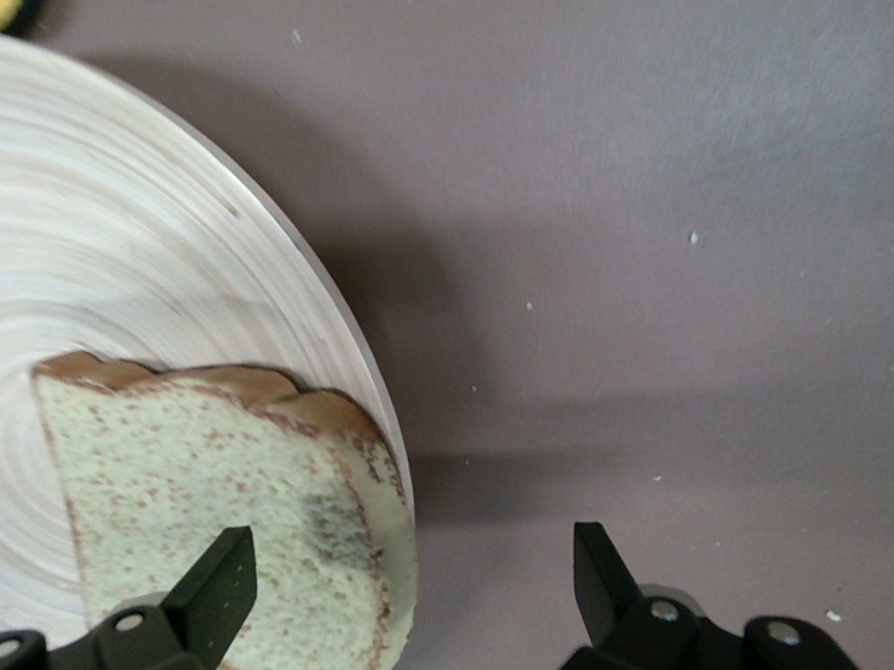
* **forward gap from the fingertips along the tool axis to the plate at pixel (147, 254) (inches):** 1.0
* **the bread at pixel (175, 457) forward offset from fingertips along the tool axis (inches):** 0.4
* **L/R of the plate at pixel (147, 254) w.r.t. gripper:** left
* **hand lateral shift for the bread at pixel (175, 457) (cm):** left 7.7
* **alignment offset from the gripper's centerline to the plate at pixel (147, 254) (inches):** left 3.5; up 3.3
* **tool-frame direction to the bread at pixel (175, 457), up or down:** up
